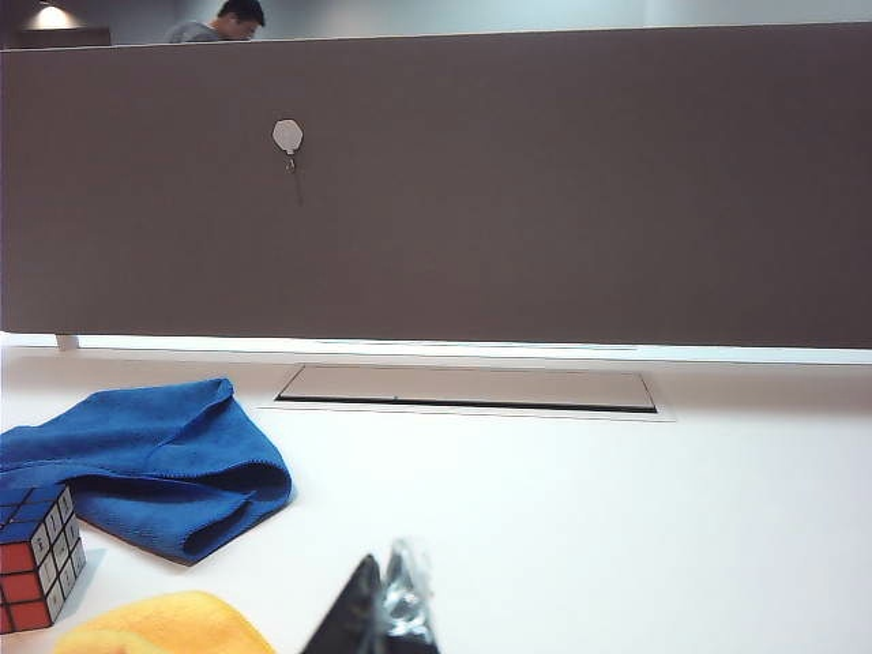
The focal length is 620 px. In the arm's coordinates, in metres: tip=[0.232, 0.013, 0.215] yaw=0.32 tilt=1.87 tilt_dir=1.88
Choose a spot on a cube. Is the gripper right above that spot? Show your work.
Cube: at (41, 544)
Where the gripper would land: below the picture
Error right in the picture: about -0.218 m
Error up in the picture: about 0.213 m
Picture right, in the arm's axes = (cos(yaw), sin(yaw)) = (cos(0.32), sin(0.32)) = (0.949, 0.315)
Picture up, in the arm's axes = (-sin(yaw), cos(yaw)) = (-0.315, 0.949)
Move = error right * picture right + error up * picture up = -0.218 * (0.949, 0.315) + 0.213 * (-0.315, 0.949) = (-0.274, 0.133) m
New position = tip + move = (0.232, 0.013) + (-0.274, 0.133) = (-0.042, 0.146) m
Distance to move = sqrt((-0.274)^2 + 0.133^2) = 0.305 m
Lined up (within 0.02 m)? 0.305 >= 0.02, so no
